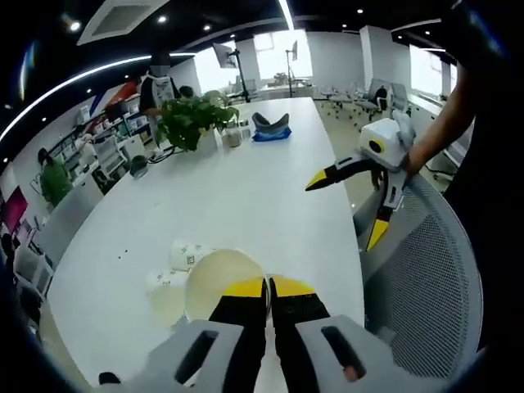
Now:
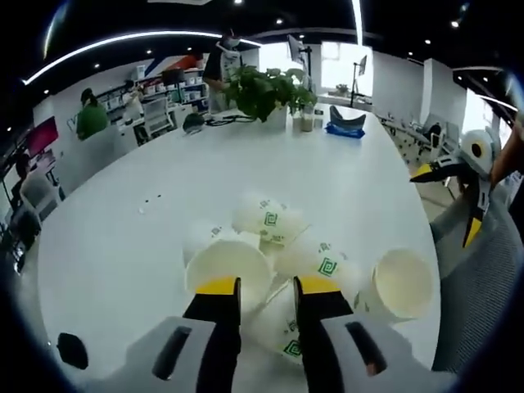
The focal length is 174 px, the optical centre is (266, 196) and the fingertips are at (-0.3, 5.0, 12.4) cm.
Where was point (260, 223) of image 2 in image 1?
[185, 264]
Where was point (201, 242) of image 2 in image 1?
[153, 287]
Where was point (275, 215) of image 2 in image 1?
[192, 257]
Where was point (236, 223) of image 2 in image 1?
[172, 267]
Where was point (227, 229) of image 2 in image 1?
[166, 274]
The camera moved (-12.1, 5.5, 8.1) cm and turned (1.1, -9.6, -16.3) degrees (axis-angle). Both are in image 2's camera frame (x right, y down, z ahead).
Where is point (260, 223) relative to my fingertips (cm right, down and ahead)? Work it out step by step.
In image 1: (185, 264)
Lens distortion: too large to triangulate
Estimated depth: about 21.9 cm
Right of the camera = (x - centre x) * depth / focal length = (260 - 266) * 21.9 / 174 = -0.8 cm
Down from the camera = (y - centre y) * depth / focal length = (223 - 196) * 21.9 / 174 = 3.4 cm
Offset = (right, down, depth) - fingertips = (-0.8, 3.4, 21.9) - (-0.3, 5.0, 12.4) = (-0.5, -1.6, 9.5) cm
Between the fingers? no
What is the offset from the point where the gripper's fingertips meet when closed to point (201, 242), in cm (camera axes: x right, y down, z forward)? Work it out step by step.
In image 1: (153, 287)
Lens distortion: too large to triangulate
Estimated depth: about 17.7 cm
Right of the camera: about -7.2 cm
Down from the camera: about 5.1 cm
Offset = (right, down, depth) - fingertips = (-7.2, 5.1, 17.7) - (-0.3, 5.0, 12.4) = (-6.9, 0.1, 5.3) cm
Between the fingers? no
